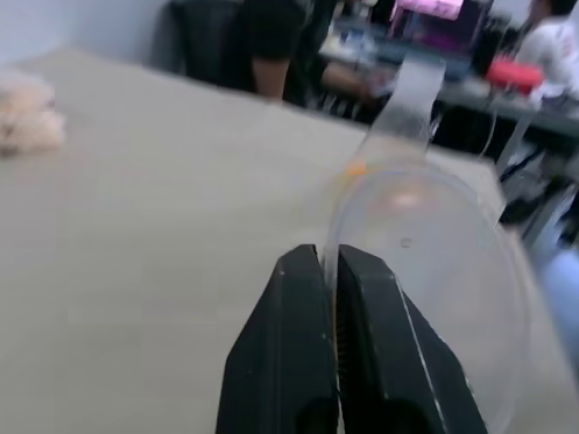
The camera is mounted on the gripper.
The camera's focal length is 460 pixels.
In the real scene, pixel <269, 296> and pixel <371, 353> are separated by 19 mm, point to point.
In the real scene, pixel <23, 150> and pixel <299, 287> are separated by 511 mm, point to point.
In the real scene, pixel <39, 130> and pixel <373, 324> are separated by 532 mm, point to point.
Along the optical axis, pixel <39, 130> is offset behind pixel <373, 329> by 436 mm.
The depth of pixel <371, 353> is 63 mm.
